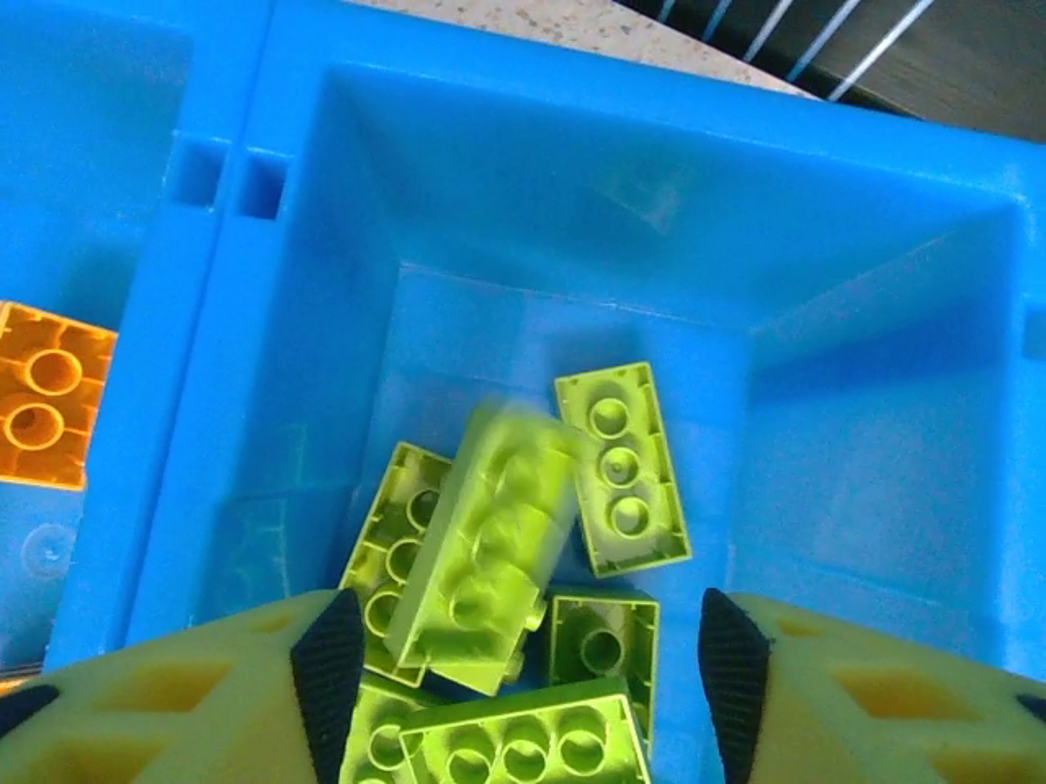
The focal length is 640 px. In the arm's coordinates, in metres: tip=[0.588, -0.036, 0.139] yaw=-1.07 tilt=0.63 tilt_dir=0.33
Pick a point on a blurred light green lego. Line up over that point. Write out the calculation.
Blurred light green lego: at (491, 547)
Going straight down, the gripper lands at: (498, 565)
Gap right in the picture: about -0.002 m
Gap up in the picture: about 0.005 m
Picture right, in the arm's axes = (cos(yaw), sin(yaw)) = (cos(-1.07), sin(-1.07)) = (0.480, -0.877)
Picture up, in the arm's axes = (-sin(yaw), cos(yaw)) = (0.877, 0.480)
Move = gap right * picture right + gap up * picture up = -0.002 * (0.480, -0.877) + 0.005 * (0.877, 0.480) = (0.003, 0.004) m
Target = tip + move = (0.588, -0.036) + (0.003, 0.004) = (0.591, -0.032) m
Length of the move = sqrt(0.003^2 + 0.004^2) = 0.005 m
Already lined up (within 0.02 m)? 0.005 < 0.02, so yes
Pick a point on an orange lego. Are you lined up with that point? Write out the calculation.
Orange lego: at (46, 397)
Going straight down, the gripper lands at: (498, 565)
Gap right in the picture: about -0.128 m
Gap up in the picture: about 0.044 m
Picture right, in the arm's axes = (cos(yaw), sin(yaw)) = (cos(-1.07), sin(-1.07)) = (0.480, -0.877)
Picture up, in the arm's axes = (-sin(yaw), cos(yaw)) = (0.877, 0.480)
Move = gap right * picture right + gap up * picture up = -0.128 * (0.480, -0.877) + 0.044 * (0.877, 0.480) = (-0.023, 0.133) m
Target = tip + move = (0.588, -0.036) + (-0.023, 0.133) = (0.565, 0.097) m
Length of the move = sqrt((-0.023)^2 + 0.133^2) = 0.135 m
Lined up (within 0.02 m)? 0.135 >= 0.02, so no
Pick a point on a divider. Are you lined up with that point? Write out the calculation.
Divider: at (180, 360)
Going straight down, the gripper lands at: (498, 565)
Gap right in the picture: about -0.057 m
Gap up in the picture: about 0.040 m
Picture right, in the arm's axes = (cos(yaw), sin(yaw)) = (cos(-1.07), sin(-1.07)) = (0.480, -0.877)
Picture up, in the arm's axes = (-sin(yaw), cos(yaw)) = (0.877, 0.480)
Move = gap right * picture right + gap up * picture up = -0.057 * (0.480, -0.877) + 0.040 * (0.877, 0.480) = (0.008, 0.069) m
Target = tip + move = (0.588, -0.036) + (0.008, 0.069) = (0.596, 0.033) m
Length of the move = sqrt(0.008^2 + 0.069^2) = 0.069 m
Lined up (within 0.02 m)? 0.069 >= 0.02, so no
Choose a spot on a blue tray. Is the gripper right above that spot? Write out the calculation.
Blue tray: at (491, 180)
Going straight down, the gripper lands at: (498, 565)
Gap right in the picture: about -0.005 m
Gap up in the picture: about 0.087 m
Picture right, in the arm's axes = (cos(yaw), sin(yaw)) = (cos(-1.07), sin(-1.07)) = (0.480, -0.877)
Picture up, in the arm's axes = (-sin(yaw), cos(yaw)) = (0.877, 0.480)
Move = gap right * picture right + gap up * picture up = -0.005 * (0.480, -0.877) + 0.087 * (0.877, 0.480) = (0.074, 0.046) m
Target = tip + move = (0.588, -0.036) + (0.074, 0.046) = (0.662, 0.010) m
Length of the move = sqrt(0.074^2 + 0.046^2) = 0.087 m
Lined up (within 0.02 m)? 0.087 >= 0.02, so no
